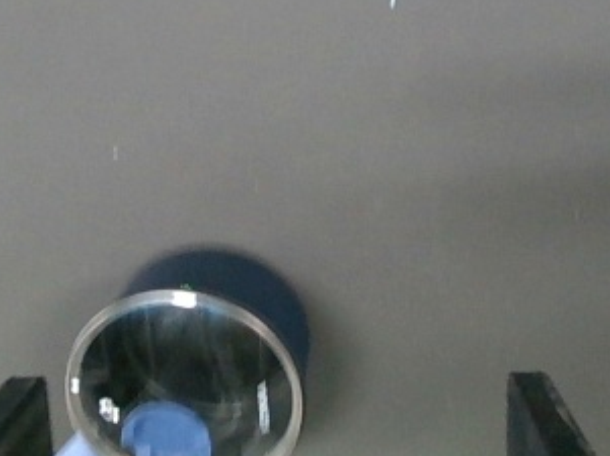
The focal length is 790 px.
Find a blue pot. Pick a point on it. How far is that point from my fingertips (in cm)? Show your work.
Where the fingertips would meet: at (281, 424), depth ~ 16.4 cm
Blue pot: at (187, 394), depth ~ 54.8 cm
Forward = object depth - fingertip depth = 54.8 - 16.4 = 38.4 cm
Right of the fingertips ~ -9.0 cm
Down from the fingertips ~ 12.4 cm
Distance = sqrt(forward**2 + right**2 + down**2) = sqrt(38.4**2 + (-9.0)**2 + 12.4**2) = 41.3 cm
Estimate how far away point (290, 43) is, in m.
0.56
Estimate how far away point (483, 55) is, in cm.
55.6
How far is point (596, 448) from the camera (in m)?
0.65
